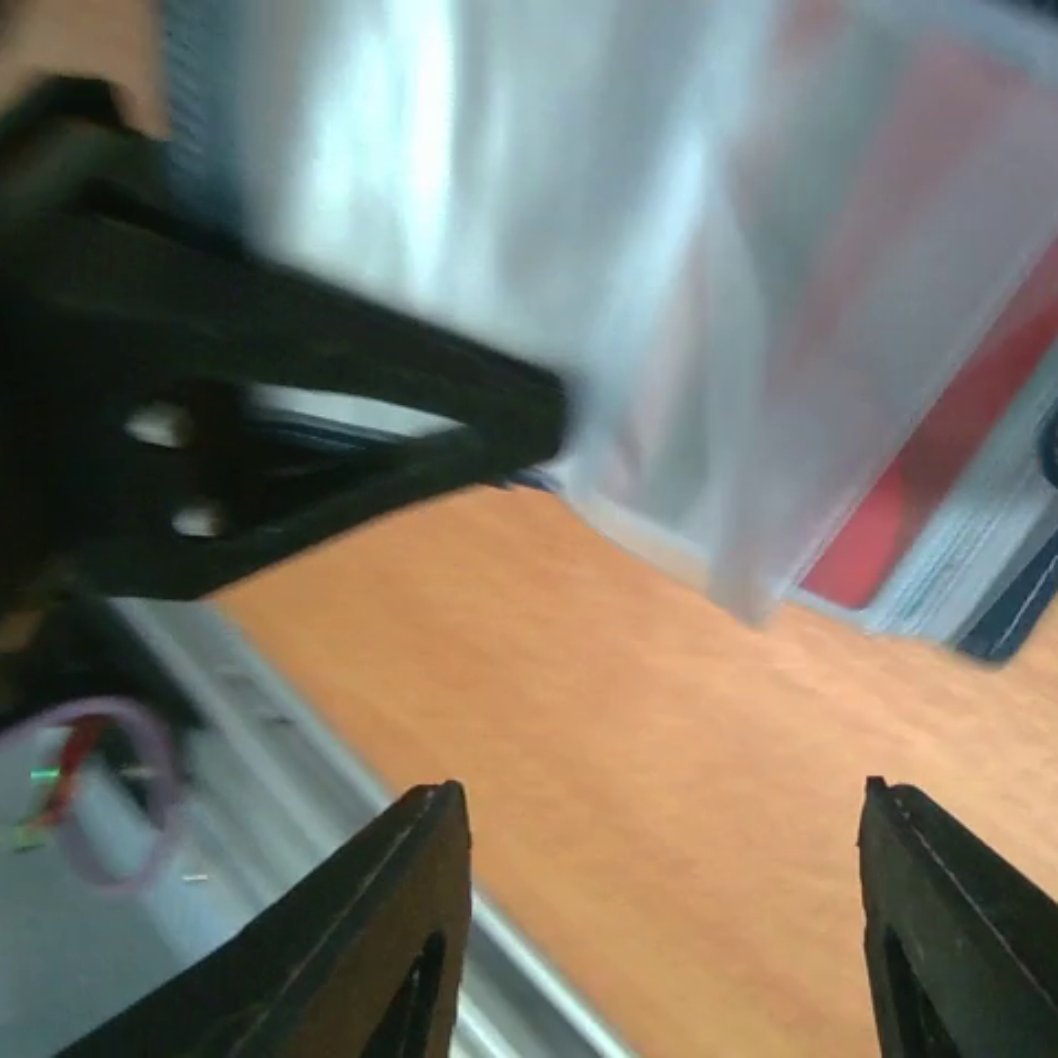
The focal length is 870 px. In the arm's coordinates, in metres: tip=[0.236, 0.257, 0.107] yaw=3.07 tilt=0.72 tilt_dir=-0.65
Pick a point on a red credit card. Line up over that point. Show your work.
Red credit card: at (889, 519)
Spot straight below the gripper: (946, 667)
Gap right in the image: about 0.002 m
Gap up in the image: about 0.031 m
Image right, in the arm's axes = (cos(yaw), sin(yaw)) = (cos(3.07), sin(3.07)) = (-0.997, 0.072)
Image up, in the arm's axes = (-sin(yaw), cos(yaw)) = (-0.072, -0.997)
Move = gap right * image right + gap up * image up = 0.002 * (-0.997, 0.072) + 0.031 * (-0.072, -0.997) = (-0.004, -0.031) m
New position = tip + move = (0.236, 0.257) + (-0.004, -0.031) = (0.232, 0.226) m
Distance to move = sqrt((-0.004)^2 + (-0.031)^2) = 0.031 m
Lined up already (within 0.02 m)? 0.031 >= 0.02, so no
